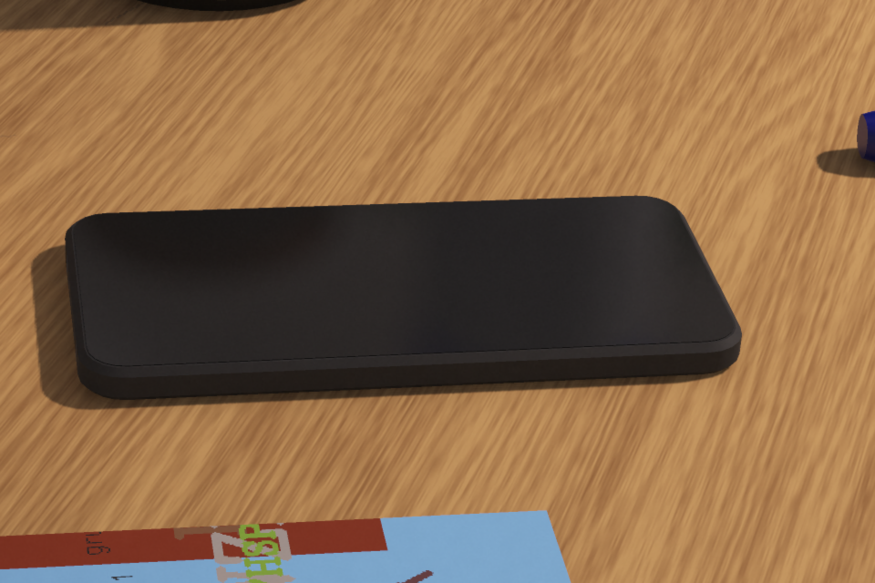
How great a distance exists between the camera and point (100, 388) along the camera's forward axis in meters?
0.57

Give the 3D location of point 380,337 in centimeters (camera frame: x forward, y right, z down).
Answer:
(58.7, -1.2, 1.0)

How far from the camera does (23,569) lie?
496 millimetres

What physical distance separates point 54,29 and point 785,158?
197 millimetres

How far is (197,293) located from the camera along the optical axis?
1.965ft

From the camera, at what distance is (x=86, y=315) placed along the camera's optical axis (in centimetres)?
58.8

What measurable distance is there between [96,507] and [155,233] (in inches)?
3.83

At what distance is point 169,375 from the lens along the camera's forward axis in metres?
0.57

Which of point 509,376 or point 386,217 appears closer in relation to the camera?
point 509,376

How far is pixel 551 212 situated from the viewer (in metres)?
0.64

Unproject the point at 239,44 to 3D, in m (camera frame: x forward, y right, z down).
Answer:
(0.728, -0.053, -0.066)

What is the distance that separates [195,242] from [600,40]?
16.9 centimetres

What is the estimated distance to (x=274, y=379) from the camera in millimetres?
578

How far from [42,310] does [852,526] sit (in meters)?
0.18

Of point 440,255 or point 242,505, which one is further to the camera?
point 440,255

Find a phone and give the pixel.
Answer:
(391, 297)

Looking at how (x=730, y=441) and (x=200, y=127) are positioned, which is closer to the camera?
(x=730, y=441)

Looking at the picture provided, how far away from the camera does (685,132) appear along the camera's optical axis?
2.290 ft
